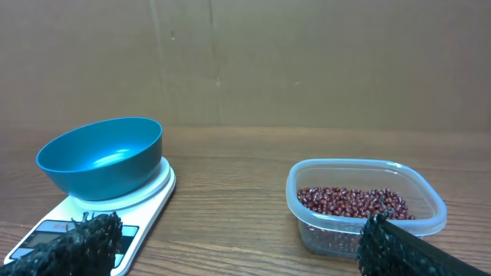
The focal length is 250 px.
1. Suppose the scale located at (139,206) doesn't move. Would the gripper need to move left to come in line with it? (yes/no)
Yes
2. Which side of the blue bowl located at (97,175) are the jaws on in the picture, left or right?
Right
